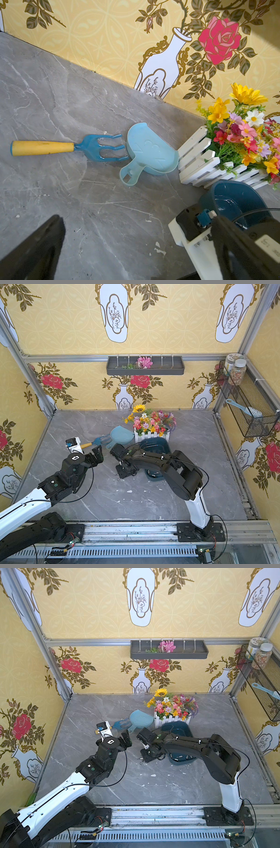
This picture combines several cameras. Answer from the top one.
**Identify whether the small sticker at (272, 247) is left or right of the gripper in the image. Tell me briefly.**
Easy: right.

**So is the flower planter at (213, 160) left of the fingers, or right of them? Tell me briefly.**
Right, judging by the image.

**from the fingertips, is the garden fork at (68, 147) under 0.2 m away
Yes or no?**
no

**from the fingertips, is the dustpan at (150, 153) under 0.16 m away
Yes or no?**
no

